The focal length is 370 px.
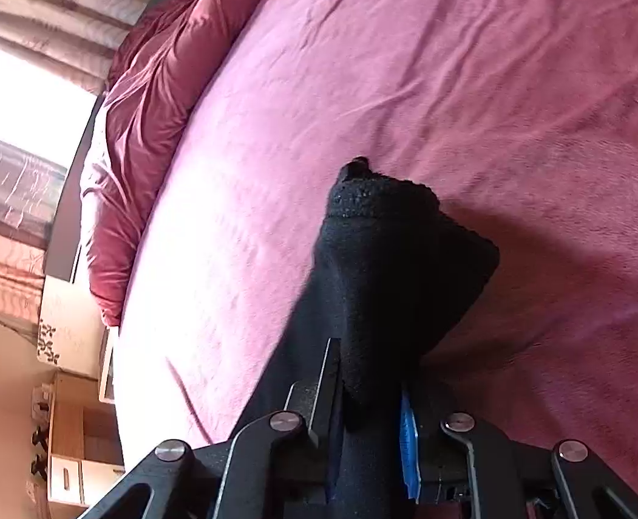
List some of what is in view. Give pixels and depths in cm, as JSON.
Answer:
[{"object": "pants", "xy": [389, 252], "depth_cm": 10.9}]

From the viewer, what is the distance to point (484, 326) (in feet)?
0.548

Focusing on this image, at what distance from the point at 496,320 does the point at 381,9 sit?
340mm

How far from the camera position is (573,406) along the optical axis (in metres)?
0.120

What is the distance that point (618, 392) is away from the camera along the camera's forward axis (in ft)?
0.349

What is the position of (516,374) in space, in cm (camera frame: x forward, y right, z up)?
(14.7, 8.9, -5.4)

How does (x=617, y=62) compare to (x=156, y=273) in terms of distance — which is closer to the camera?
(x=617, y=62)

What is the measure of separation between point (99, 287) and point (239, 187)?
89.0cm

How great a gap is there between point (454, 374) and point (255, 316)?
8.14 inches

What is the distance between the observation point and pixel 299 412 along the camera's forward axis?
0.286 feet

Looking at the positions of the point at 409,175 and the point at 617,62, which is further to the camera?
the point at 409,175

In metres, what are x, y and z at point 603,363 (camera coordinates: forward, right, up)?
(0.116, 0.115, -0.044)

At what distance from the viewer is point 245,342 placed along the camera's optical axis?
0.338 metres

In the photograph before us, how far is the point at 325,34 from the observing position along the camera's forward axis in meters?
0.413

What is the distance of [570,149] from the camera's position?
0.489 feet

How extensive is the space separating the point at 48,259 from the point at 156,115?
117.7cm

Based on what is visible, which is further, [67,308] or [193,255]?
[67,308]

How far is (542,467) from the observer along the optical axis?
0.201 feet
